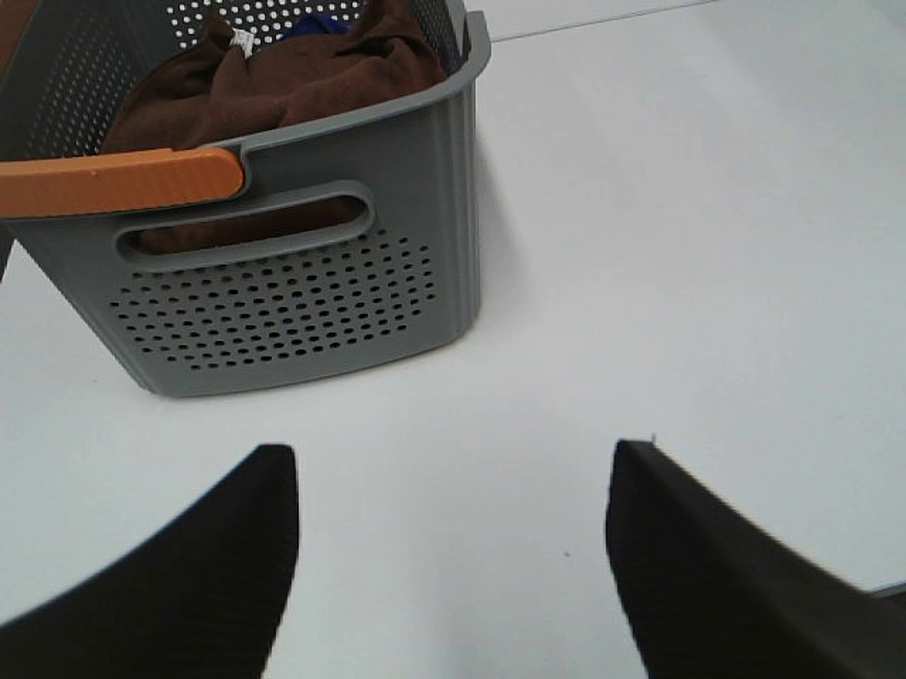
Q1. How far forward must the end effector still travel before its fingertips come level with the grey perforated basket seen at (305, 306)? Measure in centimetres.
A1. 26.3 centimetres.

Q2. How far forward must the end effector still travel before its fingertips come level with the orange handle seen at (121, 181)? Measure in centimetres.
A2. 19.6 centimetres.

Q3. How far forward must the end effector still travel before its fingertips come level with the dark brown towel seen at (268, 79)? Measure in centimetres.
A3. 41.7 centimetres.

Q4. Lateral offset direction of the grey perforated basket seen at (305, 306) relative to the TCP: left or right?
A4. Left.

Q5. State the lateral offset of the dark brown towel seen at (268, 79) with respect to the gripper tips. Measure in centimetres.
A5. Left 12.2 centimetres.

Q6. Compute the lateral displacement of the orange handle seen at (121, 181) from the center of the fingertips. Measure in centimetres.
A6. Left 13.5 centimetres.

